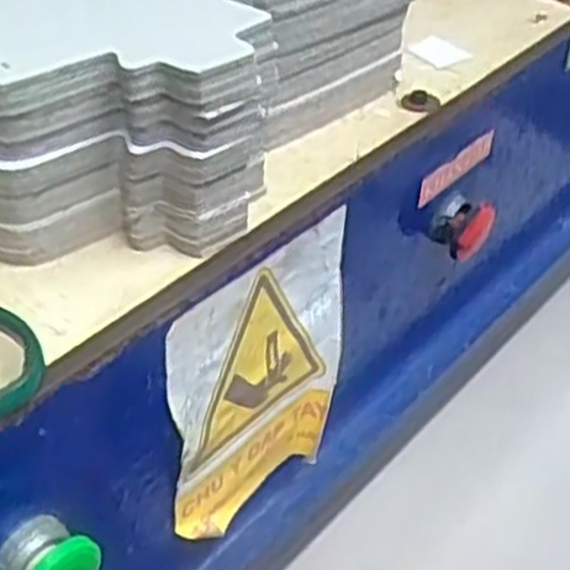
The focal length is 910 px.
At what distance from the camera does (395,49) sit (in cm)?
53.8

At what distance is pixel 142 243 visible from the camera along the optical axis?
16.72 inches

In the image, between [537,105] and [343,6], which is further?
[537,105]

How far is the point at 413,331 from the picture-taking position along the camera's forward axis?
2.009 feet

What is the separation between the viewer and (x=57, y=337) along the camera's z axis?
0.382 metres

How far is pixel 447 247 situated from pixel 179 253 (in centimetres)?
21.0

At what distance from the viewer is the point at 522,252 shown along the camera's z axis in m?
0.708

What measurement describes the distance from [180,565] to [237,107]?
25.7 cm

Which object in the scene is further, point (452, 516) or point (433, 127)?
point (452, 516)

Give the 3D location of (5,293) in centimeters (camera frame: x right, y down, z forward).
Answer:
(-12.4, 0.4, 40.1)

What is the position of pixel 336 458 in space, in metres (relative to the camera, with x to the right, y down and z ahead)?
(0.032, 0.108, 0.570)

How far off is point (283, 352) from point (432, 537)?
0.885 ft

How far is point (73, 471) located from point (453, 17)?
43.0 cm

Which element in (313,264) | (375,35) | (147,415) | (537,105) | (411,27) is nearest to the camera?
(147,415)

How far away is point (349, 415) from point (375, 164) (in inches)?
7.14

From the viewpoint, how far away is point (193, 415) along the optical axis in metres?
0.433

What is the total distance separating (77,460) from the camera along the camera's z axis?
15.12 inches

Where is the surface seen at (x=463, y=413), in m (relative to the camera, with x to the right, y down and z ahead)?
(0.145, 0.105, 0.744)

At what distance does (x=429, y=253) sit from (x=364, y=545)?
0.222m

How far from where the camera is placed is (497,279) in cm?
68.2

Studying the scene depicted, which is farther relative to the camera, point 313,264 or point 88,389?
point 313,264

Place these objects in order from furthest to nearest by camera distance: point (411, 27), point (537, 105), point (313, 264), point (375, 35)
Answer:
point (411, 27)
point (537, 105)
point (375, 35)
point (313, 264)

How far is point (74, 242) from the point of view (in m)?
0.423
